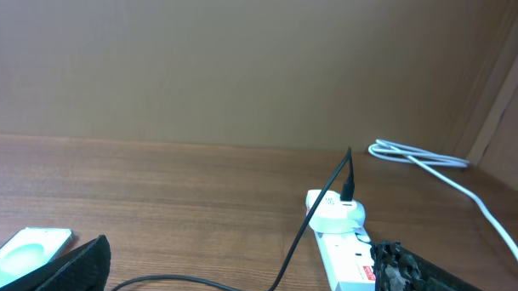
Only counting the approach direction, the phone at [37, 243] is forward of the fingertip plane by 18 centimetres.
Lining my fingers up with the phone at [37, 243] takes a sideways move of 24 centimetres left.
